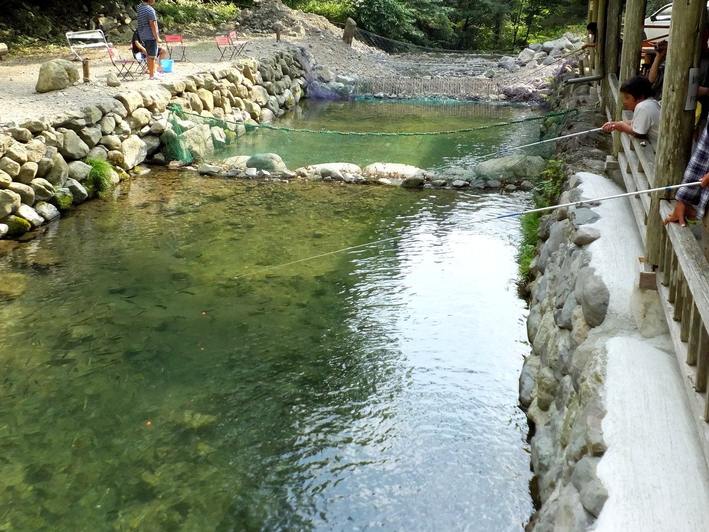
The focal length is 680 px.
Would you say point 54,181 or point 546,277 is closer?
point 546,277

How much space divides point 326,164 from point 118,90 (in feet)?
10.8

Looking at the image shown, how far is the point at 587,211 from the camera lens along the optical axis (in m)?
4.98

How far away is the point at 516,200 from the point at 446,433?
16.0 ft

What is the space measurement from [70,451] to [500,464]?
7.82 feet

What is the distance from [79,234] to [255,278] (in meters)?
2.34

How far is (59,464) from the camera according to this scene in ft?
12.5

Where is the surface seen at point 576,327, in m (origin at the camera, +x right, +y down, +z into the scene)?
(1.23, 0.34, 3.77)

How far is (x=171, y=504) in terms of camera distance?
349 cm

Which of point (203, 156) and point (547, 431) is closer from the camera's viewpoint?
point (547, 431)

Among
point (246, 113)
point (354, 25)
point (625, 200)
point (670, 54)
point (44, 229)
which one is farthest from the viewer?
point (354, 25)

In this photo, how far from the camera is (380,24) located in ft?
76.0

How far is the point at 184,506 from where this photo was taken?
137 inches

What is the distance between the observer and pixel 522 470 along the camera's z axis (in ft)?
12.0

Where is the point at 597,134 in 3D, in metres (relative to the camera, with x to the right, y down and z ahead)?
(2.68, -1.45, 7.46)

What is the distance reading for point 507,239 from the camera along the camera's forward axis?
22.9ft

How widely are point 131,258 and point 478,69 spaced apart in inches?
582

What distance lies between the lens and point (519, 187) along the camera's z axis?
8.64 metres

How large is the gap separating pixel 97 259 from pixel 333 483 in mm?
3928

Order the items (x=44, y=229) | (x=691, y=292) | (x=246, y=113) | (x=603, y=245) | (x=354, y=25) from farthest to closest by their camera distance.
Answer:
1. (x=354, y=25)
2. (x=246, y=113)
3. (x=44, y=229)
4. (x=603, y=245)
5. (x=691, y=292)

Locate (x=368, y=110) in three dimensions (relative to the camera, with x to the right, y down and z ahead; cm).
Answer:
(30, -342, 1497)

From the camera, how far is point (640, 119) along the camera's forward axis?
4119 millimetres

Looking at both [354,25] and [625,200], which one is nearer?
[625,200]
